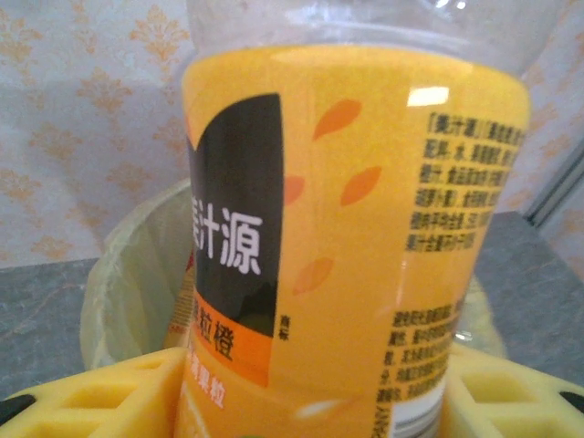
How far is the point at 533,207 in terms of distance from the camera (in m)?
0.747

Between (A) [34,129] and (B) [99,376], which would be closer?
(B) [99,376]

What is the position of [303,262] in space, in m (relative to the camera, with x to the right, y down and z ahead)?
(0.002, 0.006, 0.055)

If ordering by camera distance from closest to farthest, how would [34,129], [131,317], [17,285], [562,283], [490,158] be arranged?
[490,158] → [131,317] → [34,129] → [17,285] → [562,283]

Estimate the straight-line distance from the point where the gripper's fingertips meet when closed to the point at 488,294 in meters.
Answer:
0.612

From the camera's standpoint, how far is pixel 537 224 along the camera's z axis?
29.43 inches

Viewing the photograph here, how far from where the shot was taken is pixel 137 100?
0.421 metres

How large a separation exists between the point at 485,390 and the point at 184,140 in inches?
18.12

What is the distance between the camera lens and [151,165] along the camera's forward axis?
0.489 metres

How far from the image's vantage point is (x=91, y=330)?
21.3 cm

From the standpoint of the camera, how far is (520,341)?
1.775ft

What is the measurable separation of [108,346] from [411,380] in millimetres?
203

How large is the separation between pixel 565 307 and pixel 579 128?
1.008 ft

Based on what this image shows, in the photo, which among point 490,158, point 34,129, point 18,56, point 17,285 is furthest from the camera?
point 17,285

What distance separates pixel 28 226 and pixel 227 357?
0.585 meters

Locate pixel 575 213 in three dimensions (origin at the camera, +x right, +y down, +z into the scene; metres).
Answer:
(0.560, -0.013, 0.691)

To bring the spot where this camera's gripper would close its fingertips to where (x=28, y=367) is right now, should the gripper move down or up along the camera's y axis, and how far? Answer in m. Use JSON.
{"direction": "down", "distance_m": 0.157}

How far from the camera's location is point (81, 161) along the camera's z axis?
461mm

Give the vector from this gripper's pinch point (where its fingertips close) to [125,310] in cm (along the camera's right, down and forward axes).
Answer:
(-11.5, 2.9, 15.7)

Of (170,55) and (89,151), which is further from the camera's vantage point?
(89,151)

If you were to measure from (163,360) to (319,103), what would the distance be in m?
0.064

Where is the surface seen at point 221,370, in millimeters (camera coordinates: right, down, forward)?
(-12, 26, 63)

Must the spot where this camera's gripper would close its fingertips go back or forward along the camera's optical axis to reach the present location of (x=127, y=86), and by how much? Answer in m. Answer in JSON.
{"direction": "forward", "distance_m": 0.313}

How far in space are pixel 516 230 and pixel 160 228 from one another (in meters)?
0.698

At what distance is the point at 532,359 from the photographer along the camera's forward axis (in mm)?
522

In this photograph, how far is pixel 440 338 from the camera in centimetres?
6.2
